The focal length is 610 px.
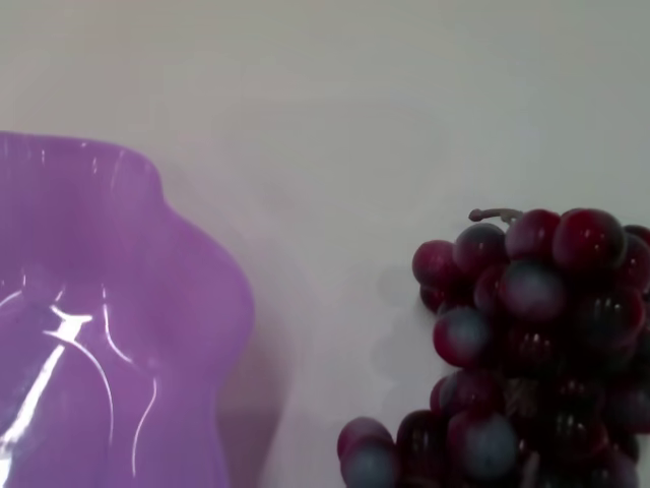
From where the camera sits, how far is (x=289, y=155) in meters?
0.288

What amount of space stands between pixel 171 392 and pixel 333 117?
0.148 meters

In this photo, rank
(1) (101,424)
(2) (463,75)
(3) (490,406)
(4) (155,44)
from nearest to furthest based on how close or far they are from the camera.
(3) (490,406)
(1) (101,424)
(2) (463,75)
(4) (155,44)

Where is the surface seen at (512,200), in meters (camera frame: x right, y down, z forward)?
(0.076, -0.019, 0.259)

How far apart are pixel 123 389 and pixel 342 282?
0.094 meters

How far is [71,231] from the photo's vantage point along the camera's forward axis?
0.829 feet

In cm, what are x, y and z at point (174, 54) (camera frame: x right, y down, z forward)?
(-8.6, -10.4, 33.6)

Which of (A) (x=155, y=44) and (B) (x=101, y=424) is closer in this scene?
(B) (x=101, y=424)

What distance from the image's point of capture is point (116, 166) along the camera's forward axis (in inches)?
9.28

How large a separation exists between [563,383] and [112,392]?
0.162 metres

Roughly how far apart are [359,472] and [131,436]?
0.095 m

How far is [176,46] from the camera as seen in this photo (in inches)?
13.37

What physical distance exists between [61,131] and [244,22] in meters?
0.114

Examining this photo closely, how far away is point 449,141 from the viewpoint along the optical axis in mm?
281

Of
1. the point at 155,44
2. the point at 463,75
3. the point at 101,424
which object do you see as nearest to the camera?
the point at 101,424

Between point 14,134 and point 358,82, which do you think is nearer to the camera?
point 14,134

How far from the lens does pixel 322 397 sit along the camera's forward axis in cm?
22.5

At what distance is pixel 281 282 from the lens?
252 millimetres

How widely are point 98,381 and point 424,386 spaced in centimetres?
12.5

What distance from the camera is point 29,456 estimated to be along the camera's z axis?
227 millimetres

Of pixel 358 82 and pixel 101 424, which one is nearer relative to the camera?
pixel 101 424

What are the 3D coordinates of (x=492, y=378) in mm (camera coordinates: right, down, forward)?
(48, 40, 187)

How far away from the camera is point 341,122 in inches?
11.61
